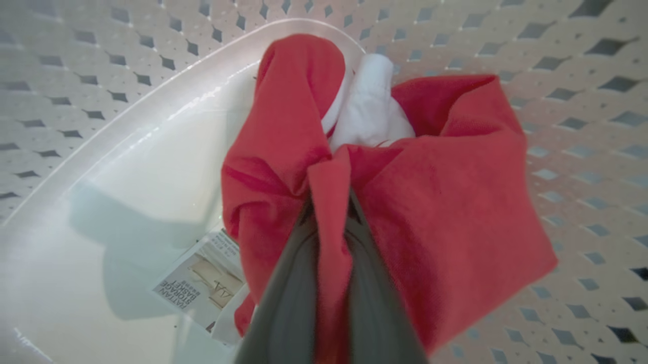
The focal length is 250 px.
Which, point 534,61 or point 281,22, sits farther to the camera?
point 281,22

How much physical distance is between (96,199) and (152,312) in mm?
74

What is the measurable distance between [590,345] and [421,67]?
146 millimetres

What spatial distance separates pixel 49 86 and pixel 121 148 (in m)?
0.041

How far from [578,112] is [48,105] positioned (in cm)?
18.3

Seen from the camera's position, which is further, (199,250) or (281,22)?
(199,250)

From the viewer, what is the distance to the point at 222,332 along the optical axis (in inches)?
6.06

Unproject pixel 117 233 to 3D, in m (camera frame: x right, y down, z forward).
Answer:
(-0.105, 0.030, 0.122)

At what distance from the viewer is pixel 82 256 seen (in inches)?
4.55

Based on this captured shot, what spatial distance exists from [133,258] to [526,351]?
20.7 centimetres

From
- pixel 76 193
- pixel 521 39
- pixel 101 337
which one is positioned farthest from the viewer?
pixel 101 337

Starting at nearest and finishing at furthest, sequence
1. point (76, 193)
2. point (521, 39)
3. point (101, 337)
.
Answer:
point (521, 39) → point (76, 193) → point (101, 337)

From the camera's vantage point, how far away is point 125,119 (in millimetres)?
101

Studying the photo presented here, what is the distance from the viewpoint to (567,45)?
75 millimetres

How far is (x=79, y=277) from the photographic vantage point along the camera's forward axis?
117 mm

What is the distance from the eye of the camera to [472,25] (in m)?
0.091

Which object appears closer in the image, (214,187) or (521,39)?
(521,39)

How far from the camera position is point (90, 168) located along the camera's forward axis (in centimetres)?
10.5

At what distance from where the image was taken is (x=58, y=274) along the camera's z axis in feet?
0.367

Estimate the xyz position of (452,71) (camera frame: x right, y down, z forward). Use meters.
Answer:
(0.059, -0.047, 0.113)

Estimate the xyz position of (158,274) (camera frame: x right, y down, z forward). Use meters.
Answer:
(-0.094, 0.056, 0.137)

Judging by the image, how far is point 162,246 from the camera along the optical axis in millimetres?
135

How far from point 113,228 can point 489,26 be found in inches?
7.35
